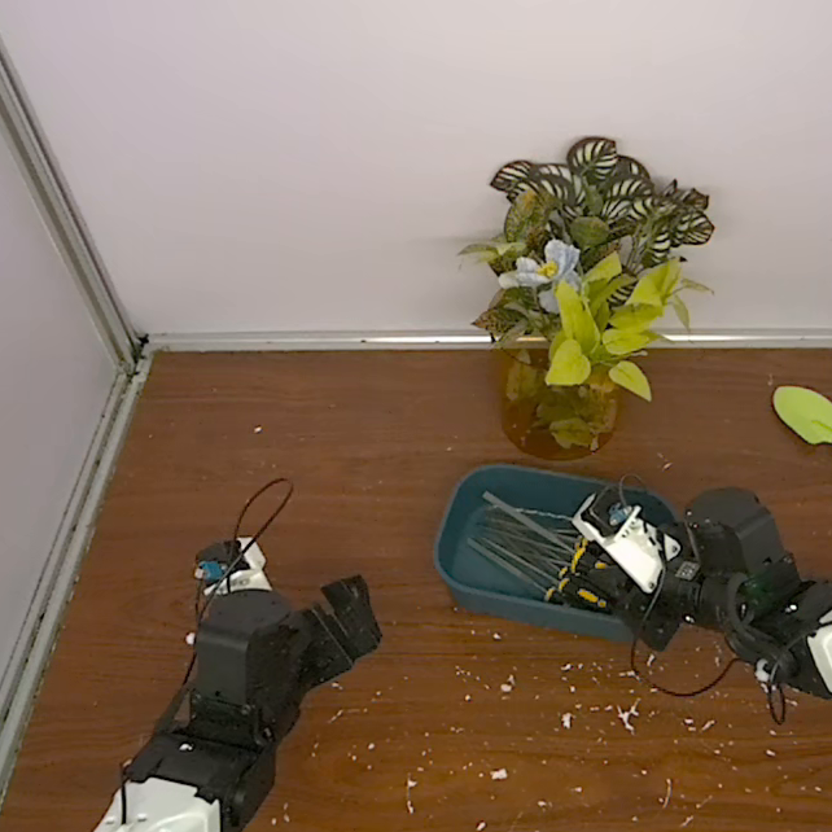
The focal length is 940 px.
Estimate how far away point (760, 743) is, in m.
0.902
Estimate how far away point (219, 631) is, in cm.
65.4
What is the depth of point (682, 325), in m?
1.010
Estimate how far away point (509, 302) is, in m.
1.048
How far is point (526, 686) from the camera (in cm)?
94.3
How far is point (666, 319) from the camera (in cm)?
98.2
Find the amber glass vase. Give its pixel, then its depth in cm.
(563, 424), 112.0 cm
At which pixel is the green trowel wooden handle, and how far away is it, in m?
(820, 421), 1.153 m
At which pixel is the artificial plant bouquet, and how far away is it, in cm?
(590, 248), 106.0 cm
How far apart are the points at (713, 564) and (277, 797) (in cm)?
46.8
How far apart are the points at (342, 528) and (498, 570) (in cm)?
20.5
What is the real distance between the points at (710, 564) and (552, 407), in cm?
40.4
